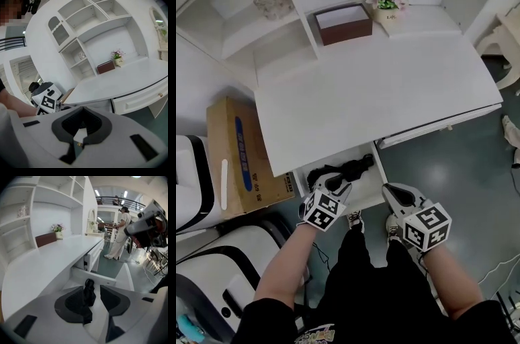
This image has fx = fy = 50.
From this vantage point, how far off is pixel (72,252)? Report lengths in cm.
24.6 cm.
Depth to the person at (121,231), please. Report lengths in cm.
88.7 cm.
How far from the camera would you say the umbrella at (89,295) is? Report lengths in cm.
19.9 cm.
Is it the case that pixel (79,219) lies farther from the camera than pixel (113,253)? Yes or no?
No.
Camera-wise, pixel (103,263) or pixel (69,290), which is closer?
Pixel (69,290).
